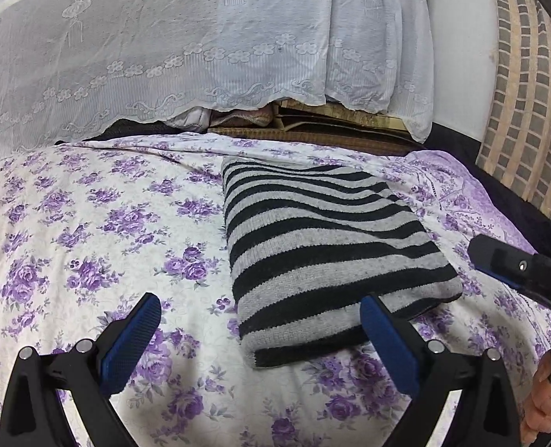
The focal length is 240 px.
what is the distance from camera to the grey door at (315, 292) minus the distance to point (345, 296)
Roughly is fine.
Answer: no grey door visible
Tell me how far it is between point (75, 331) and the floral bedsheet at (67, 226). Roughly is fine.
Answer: 17 cm
